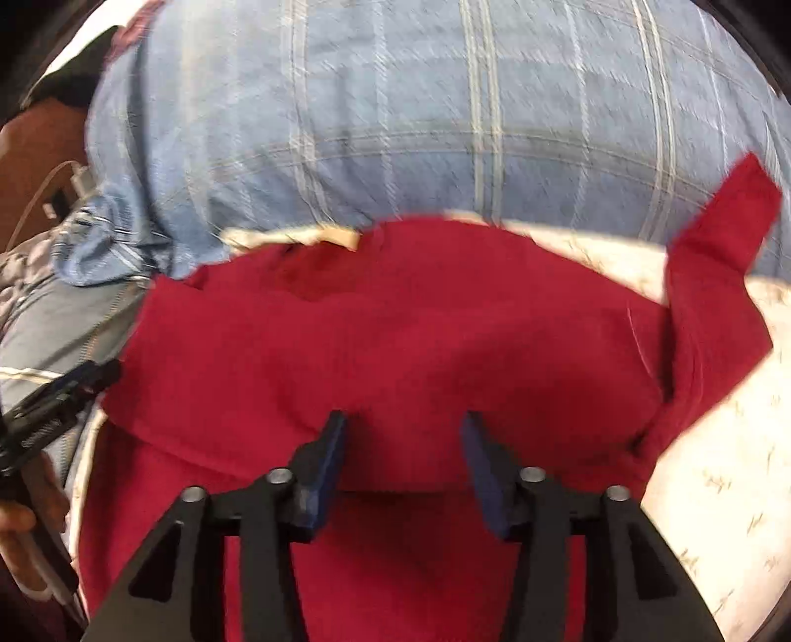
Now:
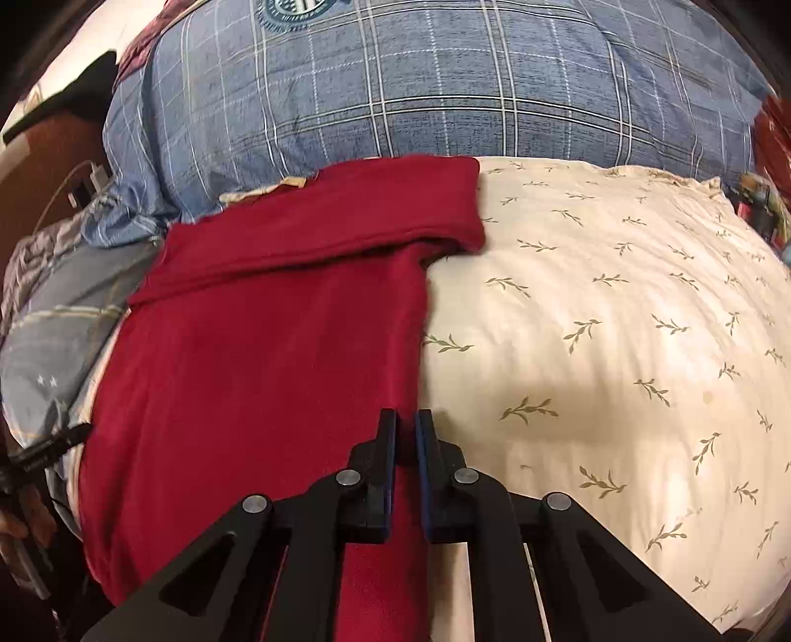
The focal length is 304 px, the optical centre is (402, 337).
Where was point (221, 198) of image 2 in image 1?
[225, 236]
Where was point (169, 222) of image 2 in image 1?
[158, 256]
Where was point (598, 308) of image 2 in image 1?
out of view
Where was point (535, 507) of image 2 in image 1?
on the gripper
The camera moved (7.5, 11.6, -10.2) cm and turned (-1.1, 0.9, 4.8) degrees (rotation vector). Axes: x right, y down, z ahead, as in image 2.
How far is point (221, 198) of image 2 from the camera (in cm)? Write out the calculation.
Match in image 1: (225, 236)
Lens distortion: too large to triangulate
Depth by eye: about 36.3 cm
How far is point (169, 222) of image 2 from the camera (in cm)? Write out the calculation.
Match in image 1: (158, 256)
Lens distortion: too large to triangulate
Depth by eye: about 38.8 cm
